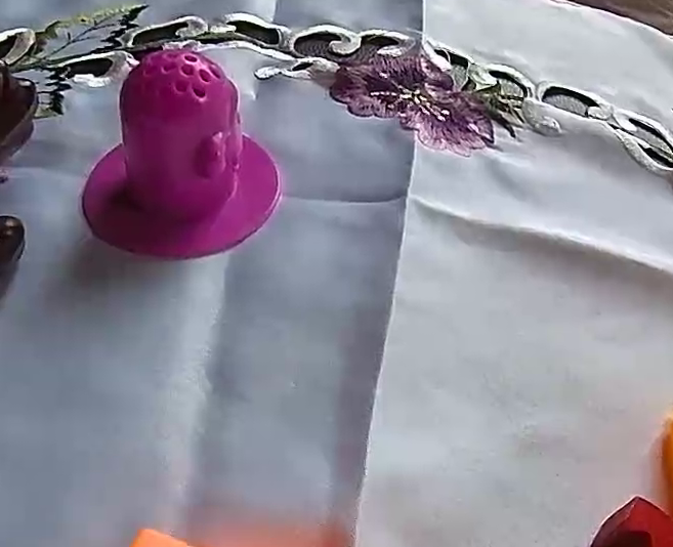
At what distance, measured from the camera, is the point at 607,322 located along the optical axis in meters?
0.17

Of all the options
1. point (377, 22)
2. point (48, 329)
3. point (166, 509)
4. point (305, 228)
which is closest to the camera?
point (166, 509)

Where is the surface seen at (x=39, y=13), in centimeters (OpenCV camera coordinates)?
(-12.9, -13.0, 25.4)

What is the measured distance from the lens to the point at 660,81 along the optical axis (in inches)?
10.56

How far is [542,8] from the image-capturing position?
29.7 cm

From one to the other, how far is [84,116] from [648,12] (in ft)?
1.25

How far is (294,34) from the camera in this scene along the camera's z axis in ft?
0.80

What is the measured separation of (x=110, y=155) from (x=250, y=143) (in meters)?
0.04

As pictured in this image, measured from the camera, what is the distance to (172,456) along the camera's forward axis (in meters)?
0.13

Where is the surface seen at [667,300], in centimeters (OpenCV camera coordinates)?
(10.1, 0.2, 17.6)

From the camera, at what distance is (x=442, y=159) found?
0.657 ft

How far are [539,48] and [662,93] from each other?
6.1 centimetres

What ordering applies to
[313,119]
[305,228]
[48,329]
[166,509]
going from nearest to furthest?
1. [166,509]
2. [48,329]
3. [305,228]
4. [313,119]

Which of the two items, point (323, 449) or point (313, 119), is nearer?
point (323, 449)

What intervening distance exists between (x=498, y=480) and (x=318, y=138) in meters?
0.12

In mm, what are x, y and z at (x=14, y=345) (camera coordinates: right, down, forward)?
(-79, 15, 141)

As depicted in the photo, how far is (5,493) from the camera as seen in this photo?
0.12 m

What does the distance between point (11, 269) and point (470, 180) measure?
137 mm

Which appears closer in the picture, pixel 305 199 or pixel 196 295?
pixel 196 295

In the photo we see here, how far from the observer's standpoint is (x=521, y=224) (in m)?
0.19

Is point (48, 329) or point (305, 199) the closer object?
point (48, 329)

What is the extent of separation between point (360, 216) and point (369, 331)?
4.0 centimetres

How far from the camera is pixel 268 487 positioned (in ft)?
0.41
